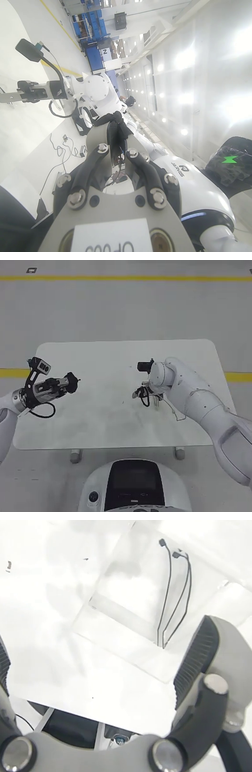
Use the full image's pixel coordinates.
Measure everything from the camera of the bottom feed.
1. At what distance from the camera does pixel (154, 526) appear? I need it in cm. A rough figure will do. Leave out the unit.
14
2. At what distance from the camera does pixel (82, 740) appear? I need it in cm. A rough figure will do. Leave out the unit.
75
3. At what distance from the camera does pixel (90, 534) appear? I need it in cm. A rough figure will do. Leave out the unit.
14
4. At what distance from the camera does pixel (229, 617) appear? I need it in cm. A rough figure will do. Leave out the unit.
18
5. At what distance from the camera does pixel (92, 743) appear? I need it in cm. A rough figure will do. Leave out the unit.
72
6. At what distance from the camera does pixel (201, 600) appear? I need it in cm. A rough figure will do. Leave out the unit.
17
